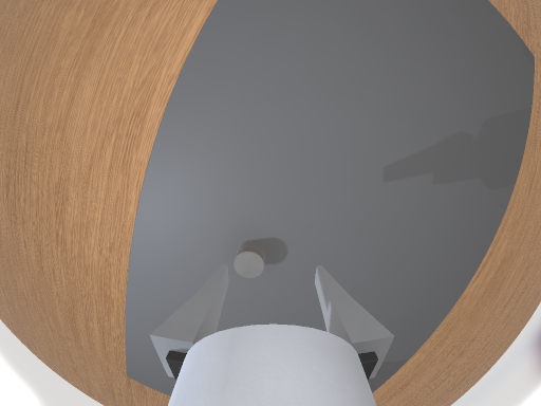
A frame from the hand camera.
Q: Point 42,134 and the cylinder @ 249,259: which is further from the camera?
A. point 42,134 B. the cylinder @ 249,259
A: A.
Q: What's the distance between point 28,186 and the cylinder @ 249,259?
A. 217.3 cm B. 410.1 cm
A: A.
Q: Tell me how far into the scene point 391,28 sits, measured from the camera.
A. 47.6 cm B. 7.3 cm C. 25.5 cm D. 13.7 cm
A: C.
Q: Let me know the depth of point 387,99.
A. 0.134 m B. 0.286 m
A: B.
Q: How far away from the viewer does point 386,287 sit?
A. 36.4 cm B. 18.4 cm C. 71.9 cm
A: A.
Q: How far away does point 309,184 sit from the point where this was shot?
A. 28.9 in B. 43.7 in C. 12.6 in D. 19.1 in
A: C.
